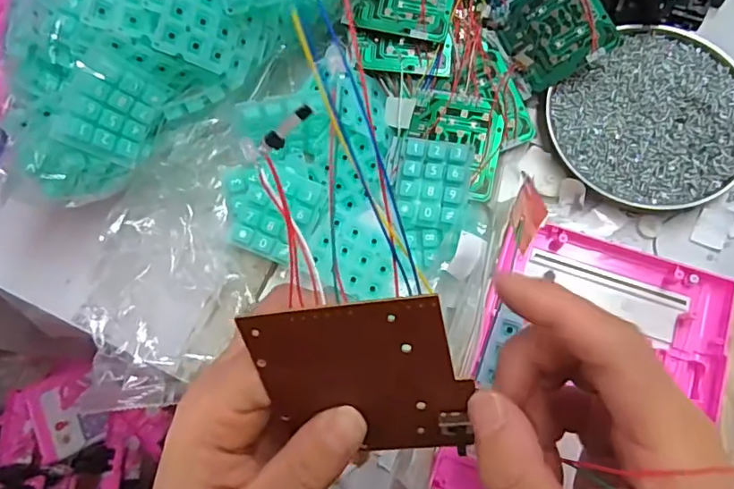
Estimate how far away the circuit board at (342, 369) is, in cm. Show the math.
Opposite edges: (262, 381), (473, 381)
Physical span ≈ 7.3 cm
Apparent span = 473 − 262 = 211 px
Focal length ≈ 530 px
Distance = focal length × physical span ÷ apparent span = 530 × 7.3 ÷ 211 = 18.3 cm
